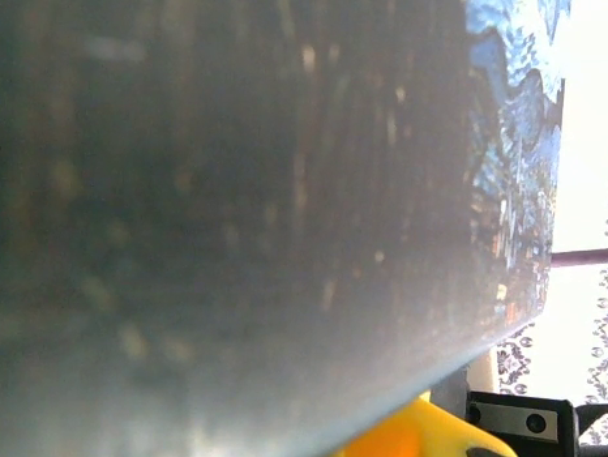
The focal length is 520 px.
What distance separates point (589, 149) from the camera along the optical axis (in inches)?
23.94

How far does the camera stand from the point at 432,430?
7.0 centimetres

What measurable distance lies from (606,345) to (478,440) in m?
0.656

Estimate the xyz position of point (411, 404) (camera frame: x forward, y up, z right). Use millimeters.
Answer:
(77, -26, 16)

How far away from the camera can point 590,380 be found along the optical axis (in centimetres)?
63.0

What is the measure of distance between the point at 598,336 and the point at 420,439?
65.4 centimetres

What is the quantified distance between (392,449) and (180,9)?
5.9cm

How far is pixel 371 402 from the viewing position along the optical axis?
0.234 ft

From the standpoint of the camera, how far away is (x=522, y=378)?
2.122ft

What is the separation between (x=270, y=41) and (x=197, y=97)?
1.0 cm

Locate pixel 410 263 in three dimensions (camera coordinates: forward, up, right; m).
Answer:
(0.075, -0.005, 0.015)

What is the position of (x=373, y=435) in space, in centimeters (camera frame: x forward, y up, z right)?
(7.2, -2.8, 0.9)

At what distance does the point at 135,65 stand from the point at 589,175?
67.1cm

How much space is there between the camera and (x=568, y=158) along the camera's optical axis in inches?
24.18

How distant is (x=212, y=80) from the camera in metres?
0.044

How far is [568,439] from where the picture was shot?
0.168 metres

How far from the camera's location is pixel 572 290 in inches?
24.60
